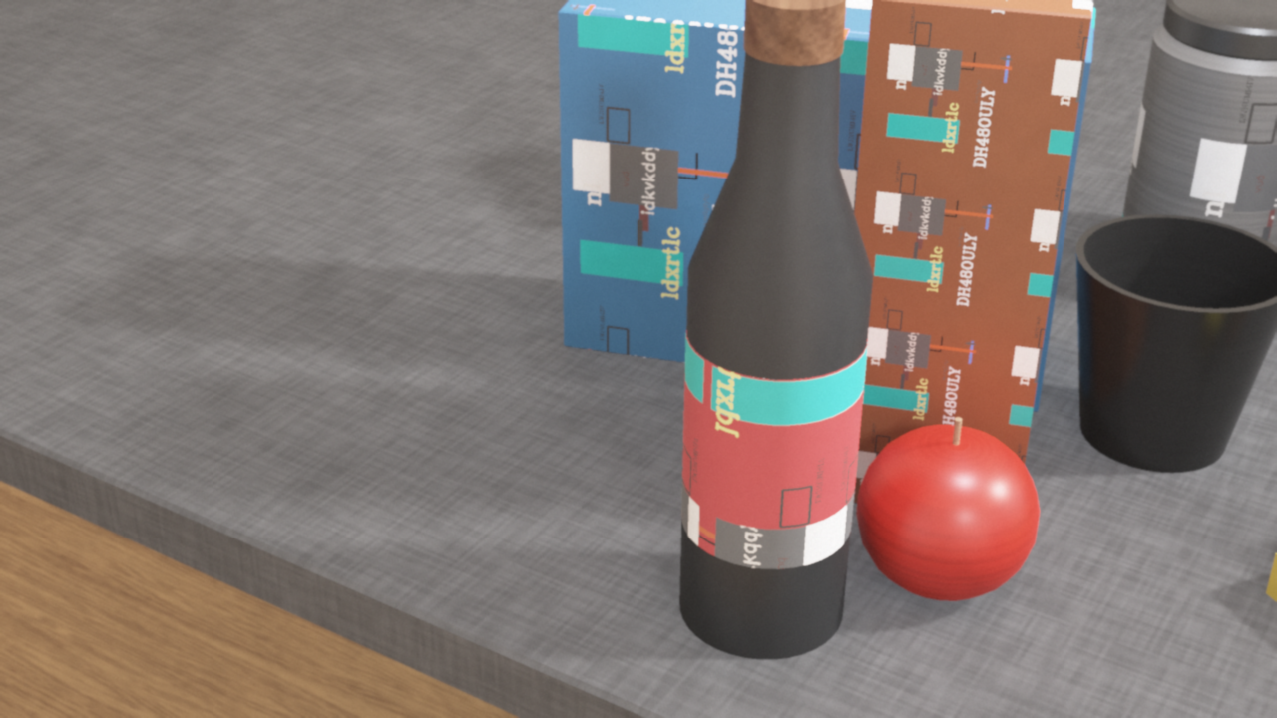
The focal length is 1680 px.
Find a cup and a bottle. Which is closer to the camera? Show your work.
Cup: at (1168, 355), depth ~ 65.4 cm
Bottle: at (775, 355), depth ~ 52.6 cm
Comparison: 52.6 < 65.4
Closer to the camera: bottle
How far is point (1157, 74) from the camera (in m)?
0.802
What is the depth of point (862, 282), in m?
0.530
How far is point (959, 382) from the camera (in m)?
0.631
